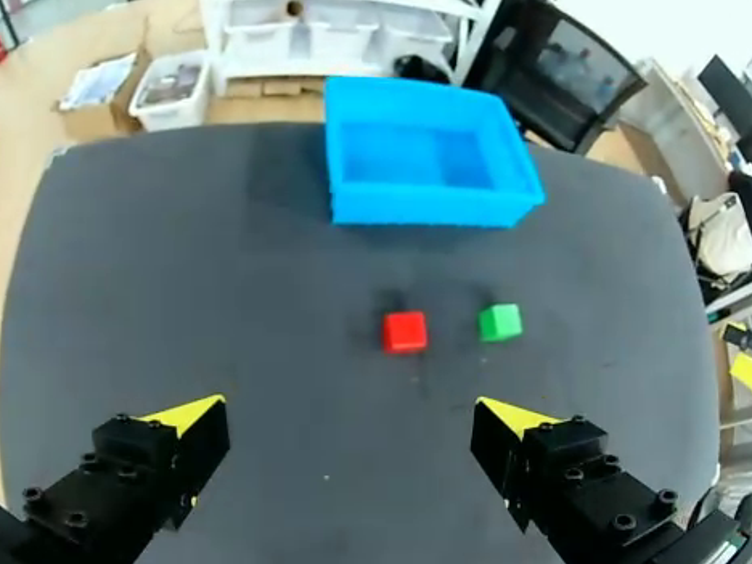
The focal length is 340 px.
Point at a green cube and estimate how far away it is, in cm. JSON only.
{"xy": [502, 318], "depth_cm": 30.4}
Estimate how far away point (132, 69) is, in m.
1.019
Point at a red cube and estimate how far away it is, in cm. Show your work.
Location: (405, 335)
Edge pixels: (383, 332), (425, 332)
Span in the image = 425 - 383 = 42 px
True span: about 3.7 cm
Depth = focal length * true span / span in the image = 340 * 3.7 / 42 = 30.0 cm
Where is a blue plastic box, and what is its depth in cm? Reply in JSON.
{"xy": [423, 153], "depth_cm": 40.0}
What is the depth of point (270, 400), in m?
0.274
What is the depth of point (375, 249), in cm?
34.2
